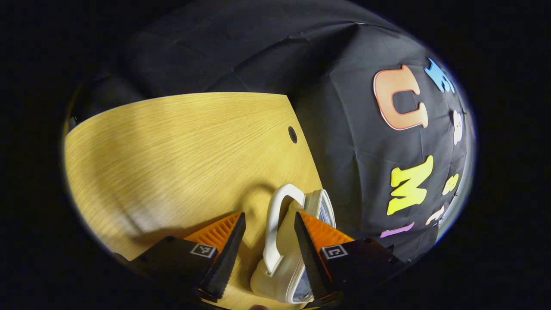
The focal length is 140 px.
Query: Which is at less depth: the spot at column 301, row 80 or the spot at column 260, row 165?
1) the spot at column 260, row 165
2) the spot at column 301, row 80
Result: 1
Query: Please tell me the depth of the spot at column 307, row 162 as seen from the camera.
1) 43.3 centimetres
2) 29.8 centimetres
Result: 1
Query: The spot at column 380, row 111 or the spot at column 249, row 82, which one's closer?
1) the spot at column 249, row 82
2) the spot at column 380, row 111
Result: 2
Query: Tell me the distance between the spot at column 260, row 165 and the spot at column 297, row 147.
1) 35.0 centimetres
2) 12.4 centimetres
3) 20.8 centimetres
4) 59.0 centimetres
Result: 3
